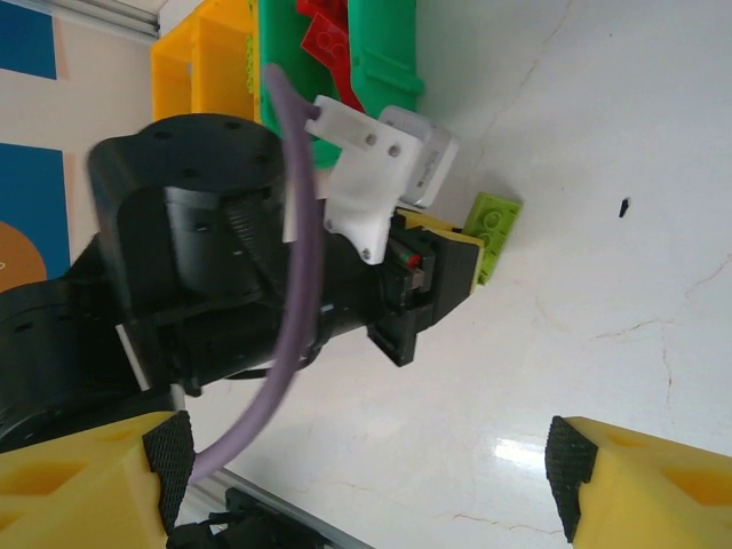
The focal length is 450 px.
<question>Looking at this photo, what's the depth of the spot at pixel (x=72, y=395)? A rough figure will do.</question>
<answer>approx. 0.16 metres</answer>
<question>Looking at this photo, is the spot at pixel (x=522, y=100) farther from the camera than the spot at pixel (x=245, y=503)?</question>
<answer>no</answer>
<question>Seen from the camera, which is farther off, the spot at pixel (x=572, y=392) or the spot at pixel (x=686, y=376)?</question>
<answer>the spot at pixel (x=572, y=392)</answer>
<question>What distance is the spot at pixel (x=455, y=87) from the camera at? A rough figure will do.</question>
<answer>approx. 0.34 metres</answer>
